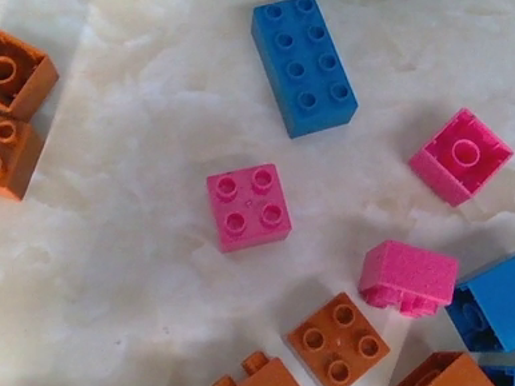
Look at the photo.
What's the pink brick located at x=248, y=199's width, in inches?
The estimated width of the pink brick located at x=248, y=199 is 1.2 inches.
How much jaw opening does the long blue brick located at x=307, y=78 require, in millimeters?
In reality, the long blue brick located at x=307, y=78 is 34 millimeters wide.
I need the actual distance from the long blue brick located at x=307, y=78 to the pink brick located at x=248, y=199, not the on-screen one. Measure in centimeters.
Measured in 3D, the distance from the long blue brick located at x=307, y=78 to the pink brick located at x=248, y=199 is 6.6 centimeters.
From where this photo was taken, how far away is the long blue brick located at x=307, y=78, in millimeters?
In camera coordinates, the long blue brick located at x=307, y=78 has a depth of 246 millimeters.
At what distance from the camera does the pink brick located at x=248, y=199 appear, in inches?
In camera coordinates, the pink brick located at x=248, y=199 has a depth of 9.0 inches.
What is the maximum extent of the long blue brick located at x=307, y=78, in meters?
Lengthwise, the long blue brick located at x=307, y=78 comes in at around 0.066 meters.
